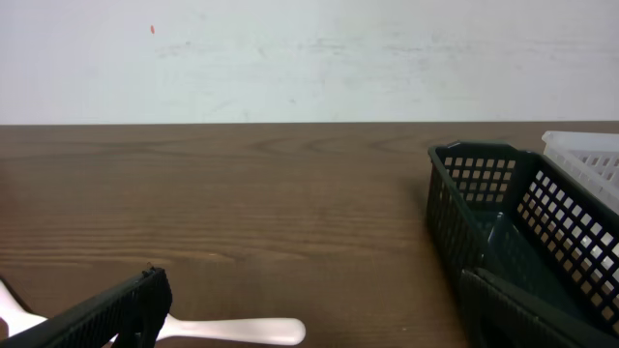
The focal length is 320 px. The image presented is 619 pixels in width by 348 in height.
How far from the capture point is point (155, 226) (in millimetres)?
355

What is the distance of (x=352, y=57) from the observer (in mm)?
564

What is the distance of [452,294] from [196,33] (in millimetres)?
529

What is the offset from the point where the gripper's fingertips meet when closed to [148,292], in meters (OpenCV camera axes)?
(-0.045, -0.001, -0.008)

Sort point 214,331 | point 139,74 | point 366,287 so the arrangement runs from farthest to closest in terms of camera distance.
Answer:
point 139,74 → point 366,287 → point 214,331

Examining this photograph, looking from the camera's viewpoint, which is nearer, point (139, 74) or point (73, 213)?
point (73, 213)

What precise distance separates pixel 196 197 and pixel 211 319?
182 millimetres

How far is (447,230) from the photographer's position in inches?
11.76

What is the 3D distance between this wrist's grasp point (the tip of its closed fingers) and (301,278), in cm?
21.6

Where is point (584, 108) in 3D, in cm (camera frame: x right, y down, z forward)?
(57.8, -13.9, 65.8)

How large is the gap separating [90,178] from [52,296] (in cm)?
20.6

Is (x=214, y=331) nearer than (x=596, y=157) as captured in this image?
Yes

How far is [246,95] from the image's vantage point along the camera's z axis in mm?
584

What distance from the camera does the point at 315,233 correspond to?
35.5 centimetres

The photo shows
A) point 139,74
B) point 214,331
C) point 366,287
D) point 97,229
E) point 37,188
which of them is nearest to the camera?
point 214,331

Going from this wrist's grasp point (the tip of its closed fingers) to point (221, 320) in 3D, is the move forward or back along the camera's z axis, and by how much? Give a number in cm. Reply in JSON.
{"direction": "forward", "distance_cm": 16.6}

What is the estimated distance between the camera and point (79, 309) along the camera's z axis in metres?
0.067

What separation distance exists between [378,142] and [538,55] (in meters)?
0.360

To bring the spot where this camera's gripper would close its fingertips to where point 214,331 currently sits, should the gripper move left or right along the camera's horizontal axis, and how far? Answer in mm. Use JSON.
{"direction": "left", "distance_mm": 78}

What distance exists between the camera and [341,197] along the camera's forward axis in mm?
414

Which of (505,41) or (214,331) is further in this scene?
(505,41)

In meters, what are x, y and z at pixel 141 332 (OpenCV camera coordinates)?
(-0.046, 0.043, 0.084)

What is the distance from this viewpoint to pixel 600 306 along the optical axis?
256 millimetres

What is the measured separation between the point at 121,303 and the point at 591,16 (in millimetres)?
806

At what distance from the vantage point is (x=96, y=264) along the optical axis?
1.006ft

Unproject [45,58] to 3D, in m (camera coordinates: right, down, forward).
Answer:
(-0.450, -0.196, 0.525)

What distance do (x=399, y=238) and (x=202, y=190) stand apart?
0.258 m
